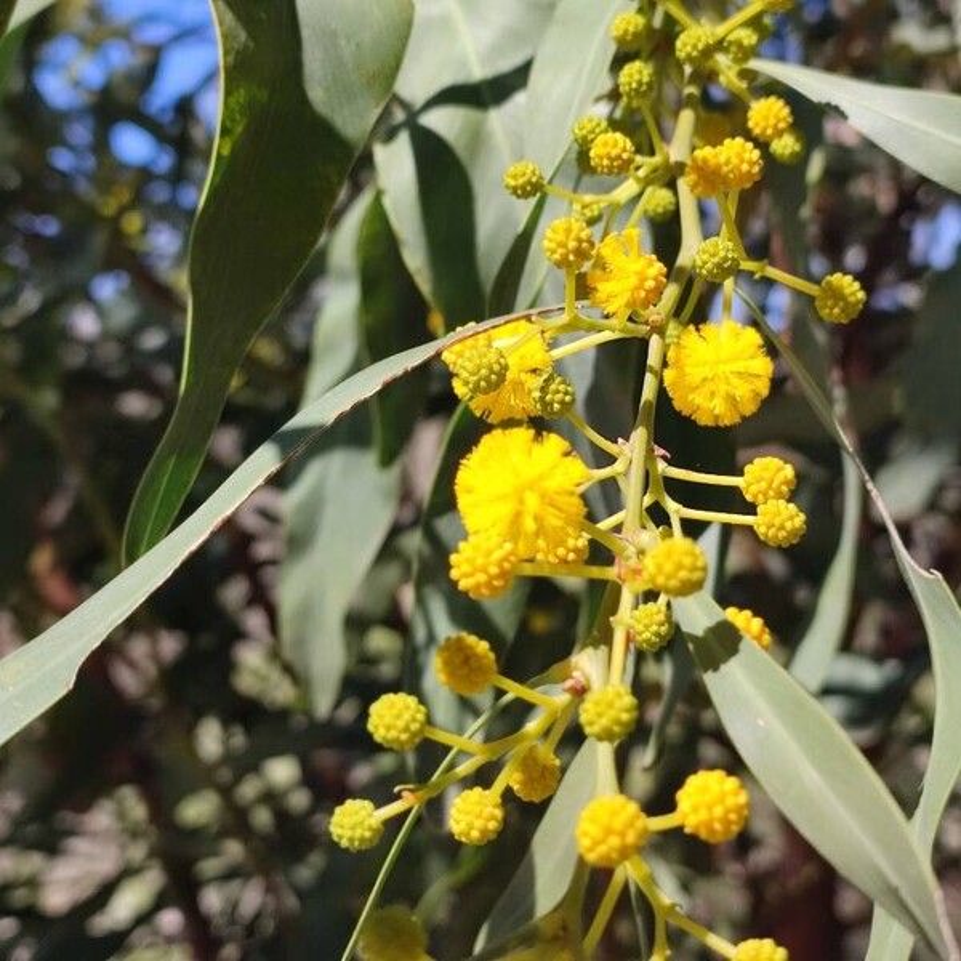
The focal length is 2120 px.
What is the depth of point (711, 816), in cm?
14.0
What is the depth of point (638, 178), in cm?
17.1
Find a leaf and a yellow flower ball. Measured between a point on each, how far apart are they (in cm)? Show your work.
Leaf: pixel (332, 490), depth ≈ 24.3 cm
Yellow flower ball: pixel (522, 490), depth ≈ 14.5 cm
Difference across the image ≈ 2.0 cm
Depth difference = 24.3 − 14.5 = 9.8 cm
Total distance = √(difference across the image² + depth difference²) = √(2.0² + 9.8²) = 10.0 cm
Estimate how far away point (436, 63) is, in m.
0.203
